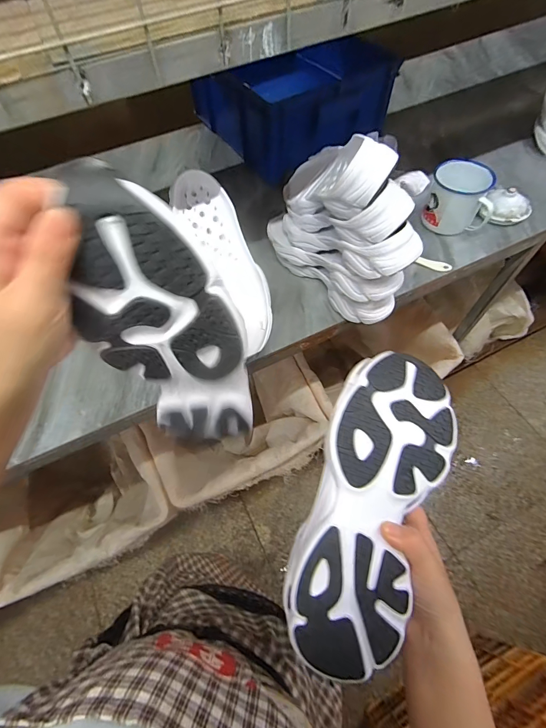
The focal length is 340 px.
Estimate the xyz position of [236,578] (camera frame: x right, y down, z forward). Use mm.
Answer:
(-84, 491, 766)

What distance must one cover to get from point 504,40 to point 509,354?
117.5 cm

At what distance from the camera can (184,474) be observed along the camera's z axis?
1.10 metres

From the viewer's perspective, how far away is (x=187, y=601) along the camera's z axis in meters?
0.46

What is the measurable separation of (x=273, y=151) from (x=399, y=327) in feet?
2.30

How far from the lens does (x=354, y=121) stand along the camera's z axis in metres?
0.79

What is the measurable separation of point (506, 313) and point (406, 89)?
2.834 feet

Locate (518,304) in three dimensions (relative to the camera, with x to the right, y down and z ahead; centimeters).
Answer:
(92.5, -22.2, 130.7)

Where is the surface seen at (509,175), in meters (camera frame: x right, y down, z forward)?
(0.547, -0.436, 0.808)

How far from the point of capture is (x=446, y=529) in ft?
4.27

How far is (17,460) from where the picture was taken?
1.650 ft

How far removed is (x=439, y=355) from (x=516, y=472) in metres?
0.73

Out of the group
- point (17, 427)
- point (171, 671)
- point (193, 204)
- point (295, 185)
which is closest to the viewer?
point (171, 671)

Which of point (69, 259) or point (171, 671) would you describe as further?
point (171, 671)

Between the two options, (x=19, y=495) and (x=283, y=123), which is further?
(x=19, y=495)

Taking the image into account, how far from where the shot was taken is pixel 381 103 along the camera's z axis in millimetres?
795

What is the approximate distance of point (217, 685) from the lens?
241mm

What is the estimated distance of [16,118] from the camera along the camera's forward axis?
11.42 inches

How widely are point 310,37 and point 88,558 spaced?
41.09 inches

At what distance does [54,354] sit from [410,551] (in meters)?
0.31

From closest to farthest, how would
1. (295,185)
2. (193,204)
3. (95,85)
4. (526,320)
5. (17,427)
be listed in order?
(17,427) → (95,85) → (193,204) → (295,185) → (526,320)

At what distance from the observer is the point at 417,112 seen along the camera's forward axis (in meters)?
0.95
